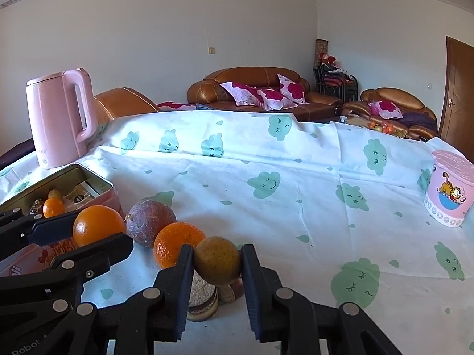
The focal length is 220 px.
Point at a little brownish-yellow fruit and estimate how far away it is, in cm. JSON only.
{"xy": [217, 258], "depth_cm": 10.8}
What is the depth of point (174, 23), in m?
1.975
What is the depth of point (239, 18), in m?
2.354
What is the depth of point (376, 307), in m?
0.131
